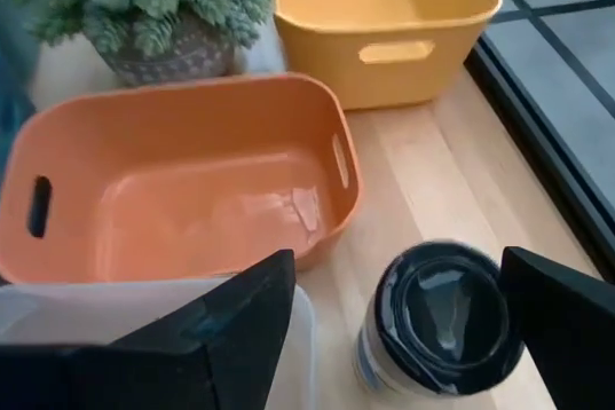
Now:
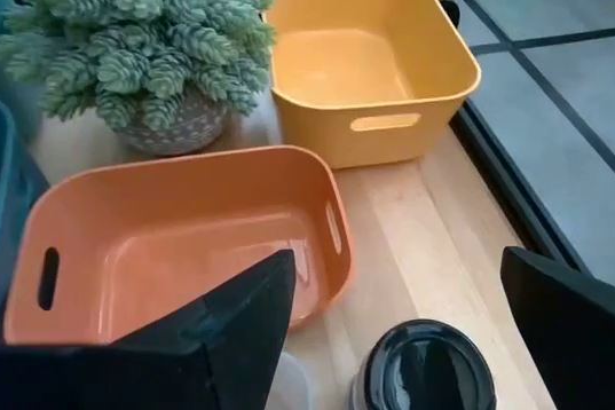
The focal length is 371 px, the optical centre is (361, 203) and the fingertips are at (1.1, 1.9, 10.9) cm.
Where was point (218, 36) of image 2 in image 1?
out of view
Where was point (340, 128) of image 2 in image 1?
[349, 58]
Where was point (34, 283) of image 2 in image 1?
[24, 210]
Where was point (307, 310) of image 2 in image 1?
[312, 243]
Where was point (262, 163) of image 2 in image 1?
[266, 94]
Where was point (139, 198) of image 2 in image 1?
[135, 131]
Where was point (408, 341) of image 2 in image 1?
[420, 265]
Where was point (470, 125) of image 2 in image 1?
[489, 66]
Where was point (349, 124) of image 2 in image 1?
[358, 53]
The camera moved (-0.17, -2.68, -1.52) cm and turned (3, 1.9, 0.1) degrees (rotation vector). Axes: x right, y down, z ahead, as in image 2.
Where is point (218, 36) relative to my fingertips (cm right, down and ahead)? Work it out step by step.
Same point in image 1: out of view, so can't triangulate
Depth by eye: about 21.0 cm
Right of the camera: about -8.2 cm
Down from the camera: about -9.6 cm
From the fingertips = (right, down, depth) - fingertips = (-8.2, -9.6, 21.0) - (1.1, 1.9, 10.9) = (-9.3, -11.5, 10.1) cm
Would closing now pinch that exact spot? no
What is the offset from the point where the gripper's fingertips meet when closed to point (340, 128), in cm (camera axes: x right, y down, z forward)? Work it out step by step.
Same point in image 1: (349, 58)
Lens distortion: small
With the camera's turn undone = (349, 58) rotated by (-3, -1.9, -0.1) degrees = (337, 80)
Disparity in y = 80 - 128 = -48 px
Pixels from centre = 80 - 203 = -123 px
Depth = (focal length * move down - pixels from centre * move ahead) / disparity = (371 * (-2.68) - (-123) * (-1.52)) / (-48) = (-994.28 - 186.96) / (-48) = -1181.24 / (-48) = 24.6 cm
Right of the camera = (x - centre x) * depth / focal length = (340 - 361) * 24.6 / 371 = -1.4 cm
Down from the camera = (y - centre y) * depth / focal length = (128 - 203) * 24.6 / 371 = -5.0 cm
From the fingertips = (right, down, depth) - fingertips = (-1.4, -5.0, 24.6) - (1.1, 1.9, 10.9) = (-2.5, -6.9, 13.7) cm
Would closing now pinch that exact spot? no
